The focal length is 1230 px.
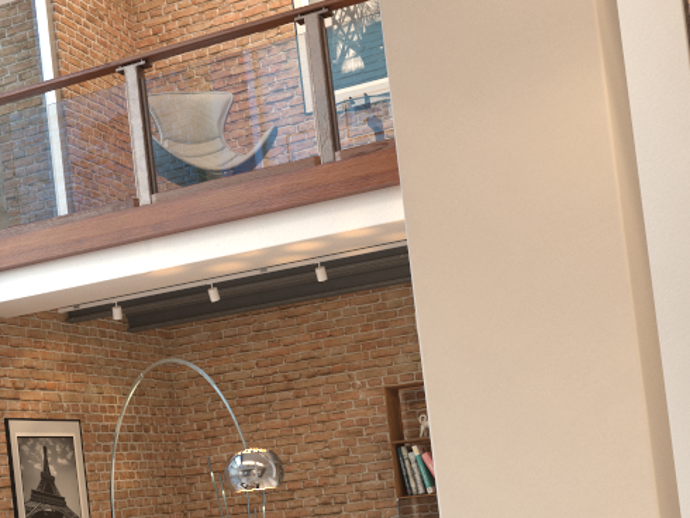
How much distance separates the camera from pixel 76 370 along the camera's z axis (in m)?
8.97

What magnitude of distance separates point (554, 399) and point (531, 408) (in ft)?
0.17

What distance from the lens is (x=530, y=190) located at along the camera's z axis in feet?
8.65

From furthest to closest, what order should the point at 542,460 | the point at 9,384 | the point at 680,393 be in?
the point at 9,384, the point at 680,393, the point at 542,460

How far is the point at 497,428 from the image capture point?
2.59 m

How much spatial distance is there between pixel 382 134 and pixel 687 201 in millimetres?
1672

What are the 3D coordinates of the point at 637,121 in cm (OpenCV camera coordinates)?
(142, -65, 634)

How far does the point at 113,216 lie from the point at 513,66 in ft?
16.3

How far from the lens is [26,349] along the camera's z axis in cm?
840

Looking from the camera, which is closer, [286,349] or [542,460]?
[542,460]

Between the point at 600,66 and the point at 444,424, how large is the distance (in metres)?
0.79

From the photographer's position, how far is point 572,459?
2527 millimetres

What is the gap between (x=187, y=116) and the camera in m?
7.35

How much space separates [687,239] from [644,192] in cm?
32

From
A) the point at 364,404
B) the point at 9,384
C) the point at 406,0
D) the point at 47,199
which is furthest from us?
the point at 364,404

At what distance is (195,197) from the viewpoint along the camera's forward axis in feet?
23.5

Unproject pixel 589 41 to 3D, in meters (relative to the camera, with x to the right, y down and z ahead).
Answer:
(0.49, -0.43, 2.64)

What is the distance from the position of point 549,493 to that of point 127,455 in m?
7.29

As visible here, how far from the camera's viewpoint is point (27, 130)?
7.73m

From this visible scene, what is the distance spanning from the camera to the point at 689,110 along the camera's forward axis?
626 cm

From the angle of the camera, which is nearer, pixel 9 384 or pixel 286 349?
pixel 9 384

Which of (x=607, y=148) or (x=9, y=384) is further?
(x=9, y=384)

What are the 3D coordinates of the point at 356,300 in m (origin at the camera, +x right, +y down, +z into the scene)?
(0.09, 0.34, 9.94)
